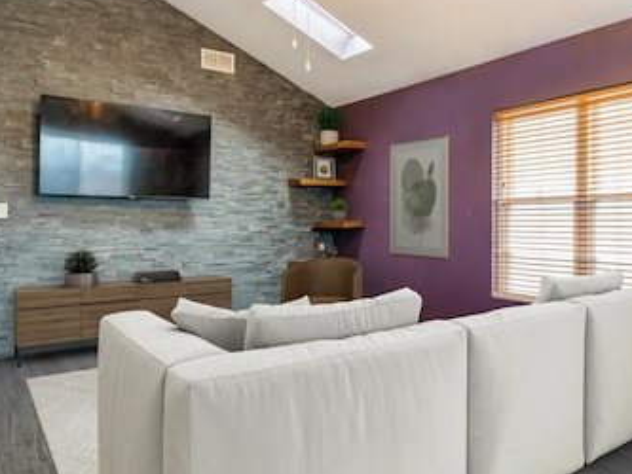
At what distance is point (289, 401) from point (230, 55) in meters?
4.74

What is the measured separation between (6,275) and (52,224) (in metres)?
0.53

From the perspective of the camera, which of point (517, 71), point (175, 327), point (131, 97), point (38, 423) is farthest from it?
point (131, 97)

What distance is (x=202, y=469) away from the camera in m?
1.27

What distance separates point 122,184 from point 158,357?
3.66 meters

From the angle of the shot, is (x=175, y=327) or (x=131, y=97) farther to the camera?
(x=131, y=97)

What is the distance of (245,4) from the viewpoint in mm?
4710

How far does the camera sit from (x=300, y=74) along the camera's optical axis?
18.5 ft

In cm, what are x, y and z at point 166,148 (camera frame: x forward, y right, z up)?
(498, -137, 83)

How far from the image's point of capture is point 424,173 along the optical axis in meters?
4.94

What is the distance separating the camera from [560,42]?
146 inches

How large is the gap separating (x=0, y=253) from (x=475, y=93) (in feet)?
13.6

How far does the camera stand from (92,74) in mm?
4783

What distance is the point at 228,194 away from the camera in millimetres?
5536

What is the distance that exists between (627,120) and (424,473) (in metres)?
2.92

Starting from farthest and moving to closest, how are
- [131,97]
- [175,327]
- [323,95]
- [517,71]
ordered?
[323,95] → [131,97] → [517,71] → [175,327]

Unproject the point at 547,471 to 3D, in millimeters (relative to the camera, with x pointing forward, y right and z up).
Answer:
(2115, 952, -955)

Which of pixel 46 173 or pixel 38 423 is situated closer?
pixel 38 423

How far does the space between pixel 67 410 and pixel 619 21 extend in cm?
425

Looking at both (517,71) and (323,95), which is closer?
(517,71)

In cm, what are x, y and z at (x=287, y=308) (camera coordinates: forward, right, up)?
(174, -9, -23)

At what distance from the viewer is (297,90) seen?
591cm

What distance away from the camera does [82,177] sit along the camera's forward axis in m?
4.63
